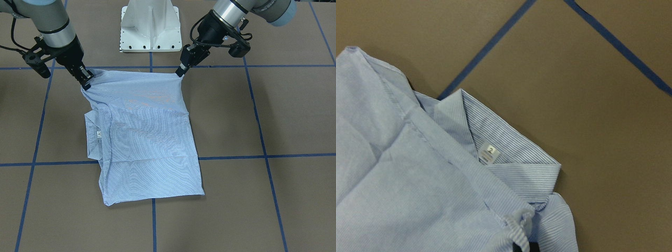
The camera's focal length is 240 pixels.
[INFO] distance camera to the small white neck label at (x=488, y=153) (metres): 0.32
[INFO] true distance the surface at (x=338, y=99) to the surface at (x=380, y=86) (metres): 0.07
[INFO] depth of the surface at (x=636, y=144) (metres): 0.30
